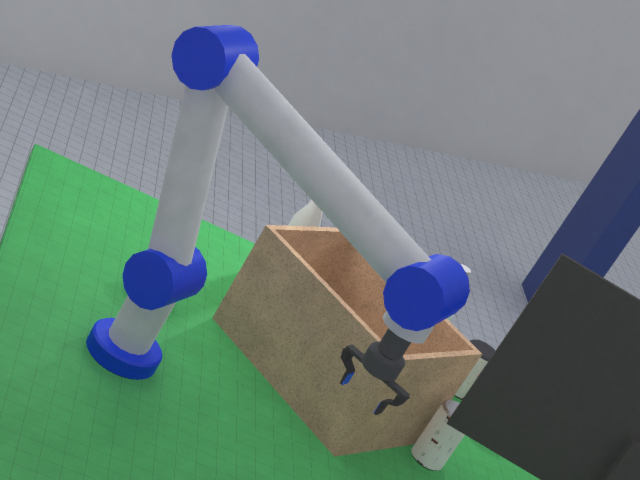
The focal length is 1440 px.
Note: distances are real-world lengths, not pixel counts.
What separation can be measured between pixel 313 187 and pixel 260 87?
0.584 feet

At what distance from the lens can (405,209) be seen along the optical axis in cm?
579.2

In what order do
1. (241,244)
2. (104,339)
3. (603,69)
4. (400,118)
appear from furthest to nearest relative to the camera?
(603,69)
(400,118)
(241,244)
(104,339)

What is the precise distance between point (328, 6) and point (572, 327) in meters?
3.42

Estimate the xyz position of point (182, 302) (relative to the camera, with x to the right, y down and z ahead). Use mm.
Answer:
(-258, 117, 2713)

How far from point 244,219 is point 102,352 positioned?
2.57 m

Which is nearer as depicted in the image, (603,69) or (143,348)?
(143,348)

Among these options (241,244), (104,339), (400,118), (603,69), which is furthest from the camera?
(603,69)

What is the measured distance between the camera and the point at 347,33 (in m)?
5.83

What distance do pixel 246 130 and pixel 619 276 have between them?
189.5 centimetres

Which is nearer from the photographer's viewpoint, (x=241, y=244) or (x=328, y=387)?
(x=328, y=387)

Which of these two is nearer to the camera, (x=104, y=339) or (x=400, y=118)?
(x=104, y=339)

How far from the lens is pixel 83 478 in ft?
6.96

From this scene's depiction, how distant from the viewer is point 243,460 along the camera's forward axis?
2.37 meters

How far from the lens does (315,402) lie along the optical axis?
2553 millimetres

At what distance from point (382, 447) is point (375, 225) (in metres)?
0.61

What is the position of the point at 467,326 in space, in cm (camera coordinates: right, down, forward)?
(52.3, 30.7, 512.6)

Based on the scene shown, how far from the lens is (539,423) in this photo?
2528 millimetres

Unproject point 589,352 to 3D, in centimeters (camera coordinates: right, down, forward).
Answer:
(46.0, 19.2, 246.6)

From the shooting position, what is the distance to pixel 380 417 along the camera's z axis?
8.333 feet

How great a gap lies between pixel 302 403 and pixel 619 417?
0.55m

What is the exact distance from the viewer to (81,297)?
254.6 cm

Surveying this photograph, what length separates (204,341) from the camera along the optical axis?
263.3 cm
